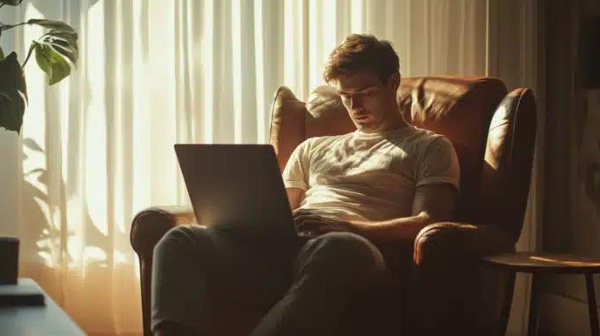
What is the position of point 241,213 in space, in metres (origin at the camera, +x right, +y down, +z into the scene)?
(-0.14, 0.11, 2.22)

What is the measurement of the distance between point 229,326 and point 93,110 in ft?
4.56

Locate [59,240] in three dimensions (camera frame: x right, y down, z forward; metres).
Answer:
(-0.89, 0.27, 3.33)

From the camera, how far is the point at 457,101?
280cm

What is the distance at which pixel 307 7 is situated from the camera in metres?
3.54

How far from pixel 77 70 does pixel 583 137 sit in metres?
1.87

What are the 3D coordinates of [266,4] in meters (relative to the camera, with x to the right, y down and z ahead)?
(-0.13, -0.63, 3.51)

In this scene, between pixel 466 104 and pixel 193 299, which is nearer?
pixel 193 299

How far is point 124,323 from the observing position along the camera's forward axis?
3407 mm

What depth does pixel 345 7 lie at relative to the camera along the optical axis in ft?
11.8

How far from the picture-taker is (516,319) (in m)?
3.68

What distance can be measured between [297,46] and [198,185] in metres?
1.44

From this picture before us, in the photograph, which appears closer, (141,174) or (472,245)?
(472,245)

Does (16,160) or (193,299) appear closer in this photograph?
(193,299)

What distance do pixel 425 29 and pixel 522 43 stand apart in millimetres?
396

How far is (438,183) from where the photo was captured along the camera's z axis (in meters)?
2.45

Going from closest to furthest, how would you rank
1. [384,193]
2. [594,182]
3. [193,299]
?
[193,299] < [384,193] < [594,182]

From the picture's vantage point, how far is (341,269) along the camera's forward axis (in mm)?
2017

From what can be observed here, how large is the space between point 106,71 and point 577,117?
1.76 m

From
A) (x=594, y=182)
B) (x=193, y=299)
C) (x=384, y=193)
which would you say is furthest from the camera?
(x=594, y=182)

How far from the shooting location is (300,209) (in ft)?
8.12

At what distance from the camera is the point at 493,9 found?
12.0 ft

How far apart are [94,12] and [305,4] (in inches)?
31.7
